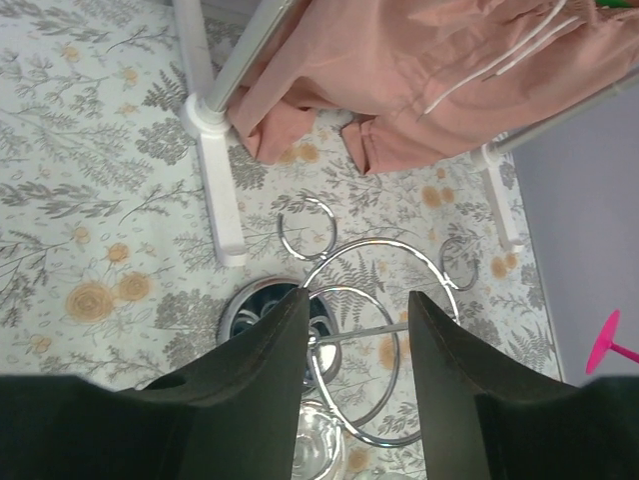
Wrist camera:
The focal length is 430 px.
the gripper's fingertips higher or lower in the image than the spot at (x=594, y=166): lower
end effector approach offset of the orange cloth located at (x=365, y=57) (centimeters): 32
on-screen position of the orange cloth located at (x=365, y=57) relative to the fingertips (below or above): above
